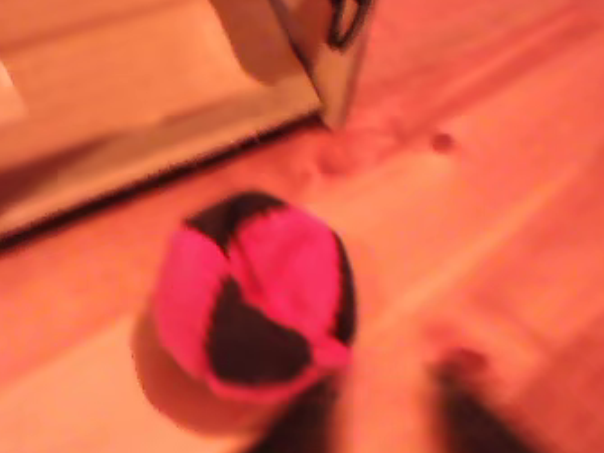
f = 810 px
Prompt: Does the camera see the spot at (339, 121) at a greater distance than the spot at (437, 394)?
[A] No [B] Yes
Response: [B] Yes

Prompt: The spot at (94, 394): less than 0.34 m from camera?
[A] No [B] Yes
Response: [B] Yes

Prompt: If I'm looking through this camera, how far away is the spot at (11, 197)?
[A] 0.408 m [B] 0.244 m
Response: [B] 0.244 m

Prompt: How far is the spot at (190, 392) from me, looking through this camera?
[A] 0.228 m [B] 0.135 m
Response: [A] 0.228 m

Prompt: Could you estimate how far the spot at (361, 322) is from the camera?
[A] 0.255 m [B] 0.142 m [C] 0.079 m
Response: [A] 0.255 m

